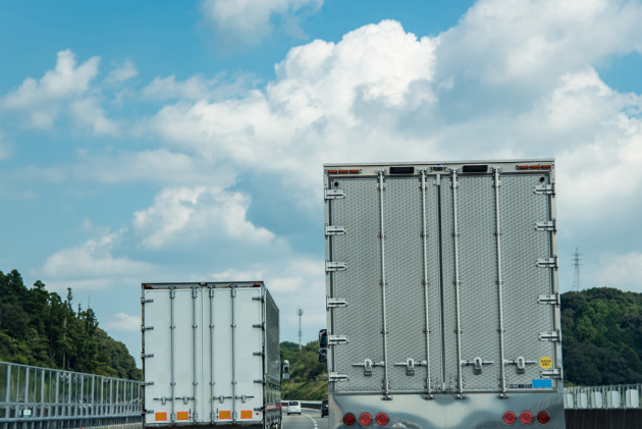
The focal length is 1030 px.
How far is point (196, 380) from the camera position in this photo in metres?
20.2

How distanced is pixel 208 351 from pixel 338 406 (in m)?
9.51

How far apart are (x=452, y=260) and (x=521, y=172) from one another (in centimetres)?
125

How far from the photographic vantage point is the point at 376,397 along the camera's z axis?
1109 centimetres

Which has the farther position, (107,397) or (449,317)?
(107,397)

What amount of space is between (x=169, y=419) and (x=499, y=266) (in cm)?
1064

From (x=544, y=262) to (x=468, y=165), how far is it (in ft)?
4.50

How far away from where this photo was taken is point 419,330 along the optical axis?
11252mm

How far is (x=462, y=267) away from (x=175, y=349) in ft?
33.2

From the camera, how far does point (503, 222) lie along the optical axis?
11.5 meters

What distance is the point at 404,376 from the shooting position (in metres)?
11.2

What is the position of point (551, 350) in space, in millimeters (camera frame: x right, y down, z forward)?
(2496, 1467, 11194)

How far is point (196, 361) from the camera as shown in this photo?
2024cm

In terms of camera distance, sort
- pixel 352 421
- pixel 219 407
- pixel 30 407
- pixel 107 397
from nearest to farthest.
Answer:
pixel 352 421, pixel 219 407, pixel 30 407, pixel 107 397

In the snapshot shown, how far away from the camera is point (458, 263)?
11.4 m

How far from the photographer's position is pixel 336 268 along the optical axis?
37.2ft

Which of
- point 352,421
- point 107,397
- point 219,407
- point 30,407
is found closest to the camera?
point 352,421

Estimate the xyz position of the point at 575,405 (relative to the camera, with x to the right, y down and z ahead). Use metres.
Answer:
(8.83, 6.62, 35.92)

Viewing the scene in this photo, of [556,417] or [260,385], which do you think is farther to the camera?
[260,385]

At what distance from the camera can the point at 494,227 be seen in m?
11.5

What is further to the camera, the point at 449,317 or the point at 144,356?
the point at 144,356

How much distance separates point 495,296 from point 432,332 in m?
0.80

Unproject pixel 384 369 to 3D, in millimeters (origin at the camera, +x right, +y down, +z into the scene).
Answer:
(688, 1675, 11149)
